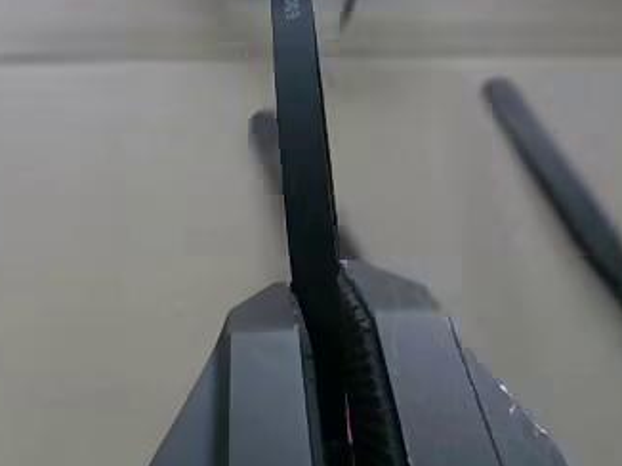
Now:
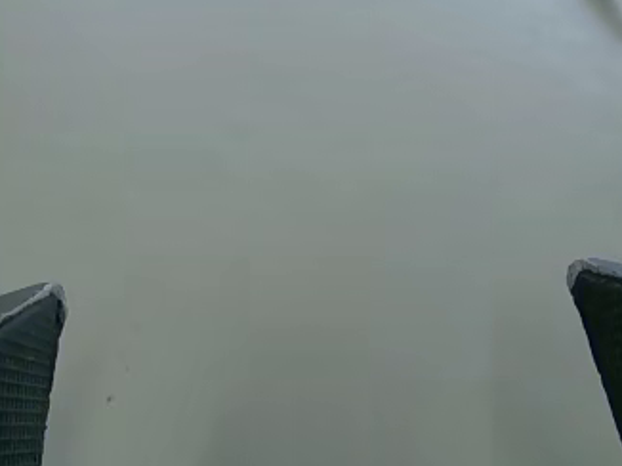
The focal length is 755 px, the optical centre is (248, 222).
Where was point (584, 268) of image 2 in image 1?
on the gripper
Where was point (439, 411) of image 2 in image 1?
out of view
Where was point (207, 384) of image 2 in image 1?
out of view
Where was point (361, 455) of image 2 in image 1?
out of view
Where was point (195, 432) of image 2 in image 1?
out of view
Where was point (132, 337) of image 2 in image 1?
out of view
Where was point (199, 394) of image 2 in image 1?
out of view
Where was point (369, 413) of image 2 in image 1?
out of view
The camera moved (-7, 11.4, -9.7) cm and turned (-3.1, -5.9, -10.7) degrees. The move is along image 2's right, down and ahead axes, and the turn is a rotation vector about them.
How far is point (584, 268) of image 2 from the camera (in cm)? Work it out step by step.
Match in image 1: it moves with the camera, so can't triangulate
Depth by eye ≈ 9.7 cm
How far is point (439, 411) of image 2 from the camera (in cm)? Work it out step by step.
Match in image 1: out of view, so can't triangulate
Depth by eye ≈ 11.7 cm
